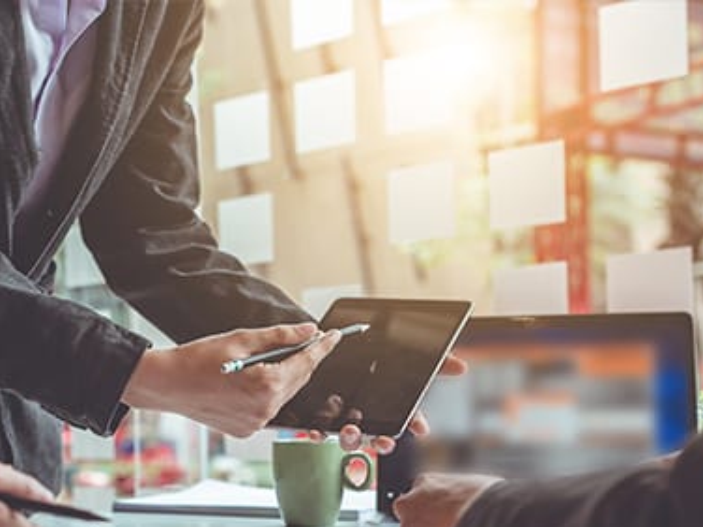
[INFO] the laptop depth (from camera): 4.3 ft
